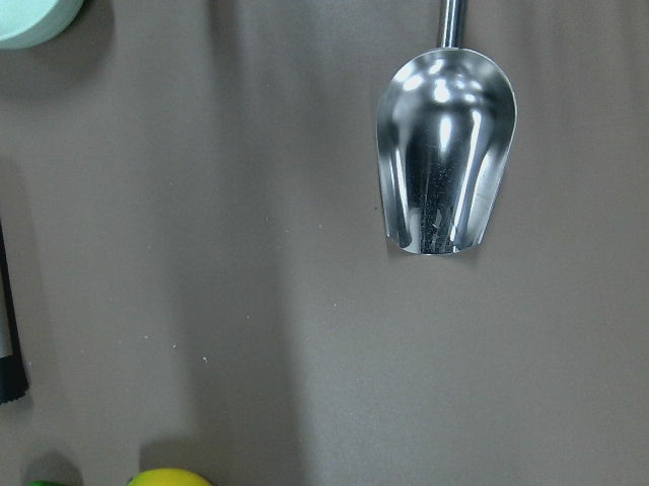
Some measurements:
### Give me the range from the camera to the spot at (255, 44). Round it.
15 in

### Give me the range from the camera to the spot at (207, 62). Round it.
15 in

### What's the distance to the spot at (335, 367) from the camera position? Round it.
15 in

